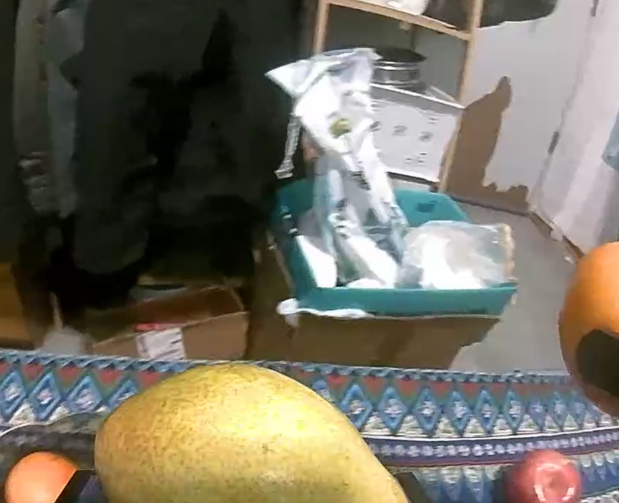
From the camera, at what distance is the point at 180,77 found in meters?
0.49

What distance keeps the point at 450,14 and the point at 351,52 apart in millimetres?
380

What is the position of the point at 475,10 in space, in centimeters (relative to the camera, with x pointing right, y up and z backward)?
(32.2, 46.9, -73.4)

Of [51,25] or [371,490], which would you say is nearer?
[371,490]

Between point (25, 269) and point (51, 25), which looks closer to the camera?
point (51, 25)

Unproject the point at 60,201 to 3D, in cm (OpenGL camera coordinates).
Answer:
(-31.5, 7.9, -52.6)

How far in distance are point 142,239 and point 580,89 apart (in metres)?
1.88

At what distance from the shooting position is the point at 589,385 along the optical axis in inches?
5.22

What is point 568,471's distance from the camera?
1.019 ft

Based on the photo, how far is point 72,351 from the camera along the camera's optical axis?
0.80 m

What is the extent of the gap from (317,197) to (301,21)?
30.4cm

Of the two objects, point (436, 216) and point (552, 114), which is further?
point (552, 114)

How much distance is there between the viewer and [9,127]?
0.47 meters

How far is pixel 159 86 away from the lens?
0.48 meters

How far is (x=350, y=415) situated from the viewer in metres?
0.37

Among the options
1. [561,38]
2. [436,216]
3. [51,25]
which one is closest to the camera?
[51,25]

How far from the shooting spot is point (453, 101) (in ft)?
2.66

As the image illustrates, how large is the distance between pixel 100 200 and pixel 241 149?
0.20 meters

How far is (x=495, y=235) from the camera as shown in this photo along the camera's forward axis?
2.066 ft

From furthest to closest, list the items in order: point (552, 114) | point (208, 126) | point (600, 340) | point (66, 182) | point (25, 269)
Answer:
point (552, 114)
point (25, 269)
point (208, 126)
point (66, 182)
point (600, 340)

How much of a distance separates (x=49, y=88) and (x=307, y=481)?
0.54 m

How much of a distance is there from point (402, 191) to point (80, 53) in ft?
1.91

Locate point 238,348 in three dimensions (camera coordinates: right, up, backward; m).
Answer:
(-0.122, -0.168, -0.769)
